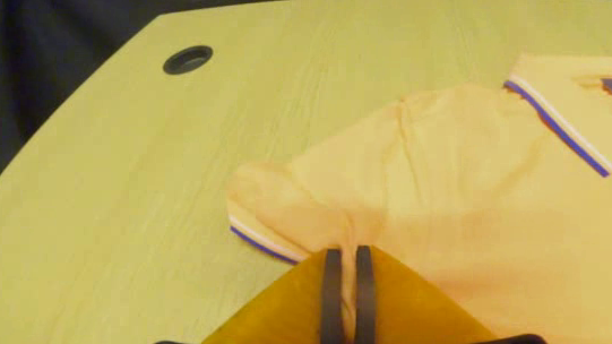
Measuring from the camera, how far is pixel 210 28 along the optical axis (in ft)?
1.306

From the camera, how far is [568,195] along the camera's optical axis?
16.2cm

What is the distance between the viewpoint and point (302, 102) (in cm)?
26.8

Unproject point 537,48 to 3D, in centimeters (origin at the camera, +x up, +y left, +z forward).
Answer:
(12.0, -21.4, 26.3)

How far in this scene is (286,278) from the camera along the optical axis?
125 mm

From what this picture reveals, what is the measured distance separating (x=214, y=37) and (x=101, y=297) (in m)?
0.327

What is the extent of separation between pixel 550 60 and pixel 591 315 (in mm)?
224

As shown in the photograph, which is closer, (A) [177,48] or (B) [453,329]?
(B) [453,329]

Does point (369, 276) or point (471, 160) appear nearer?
point (369, 276)

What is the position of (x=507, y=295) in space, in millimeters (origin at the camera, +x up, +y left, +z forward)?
(-70, -88, 140)

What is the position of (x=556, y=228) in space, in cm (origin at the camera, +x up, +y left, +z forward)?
(-4.0, -12.4, 15.2)

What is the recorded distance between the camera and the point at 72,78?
670 mm

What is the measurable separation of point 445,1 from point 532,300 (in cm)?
37.0

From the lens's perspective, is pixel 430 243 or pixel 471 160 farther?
pixel 471 160

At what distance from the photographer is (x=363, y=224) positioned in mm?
182

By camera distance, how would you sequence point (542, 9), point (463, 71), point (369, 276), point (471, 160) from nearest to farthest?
1. point (369, 276)
2. point (471, 160)
3. point (463, 71)
4. point (542, 9)

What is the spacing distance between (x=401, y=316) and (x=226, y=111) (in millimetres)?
224

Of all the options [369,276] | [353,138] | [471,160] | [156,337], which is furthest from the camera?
[353,138]

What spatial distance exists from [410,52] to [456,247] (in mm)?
208

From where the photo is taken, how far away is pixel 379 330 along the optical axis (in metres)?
0.091

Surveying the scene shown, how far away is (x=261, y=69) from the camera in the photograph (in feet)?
1.017

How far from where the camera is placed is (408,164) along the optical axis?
200 millimetres

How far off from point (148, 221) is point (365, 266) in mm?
143
